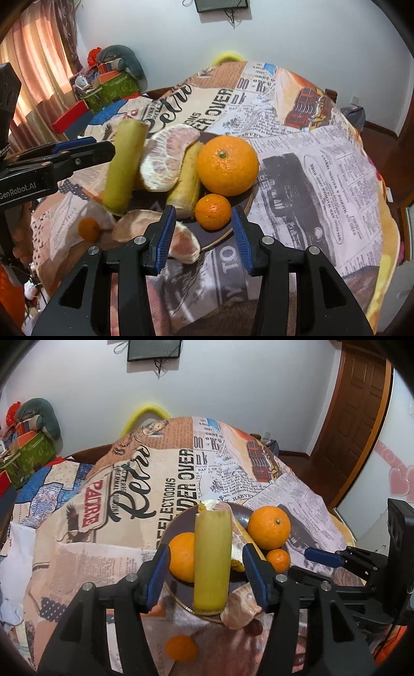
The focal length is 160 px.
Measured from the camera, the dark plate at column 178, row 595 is 0.17 meters away.
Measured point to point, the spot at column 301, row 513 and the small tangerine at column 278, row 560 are 0.18 meters apart.
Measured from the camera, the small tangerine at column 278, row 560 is 0.20 meters away.
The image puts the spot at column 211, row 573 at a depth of 0.14 meters.
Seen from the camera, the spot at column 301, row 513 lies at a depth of 0.32 meters.
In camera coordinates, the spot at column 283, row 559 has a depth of 0.20 meters.
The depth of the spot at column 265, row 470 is 0.43 meters.
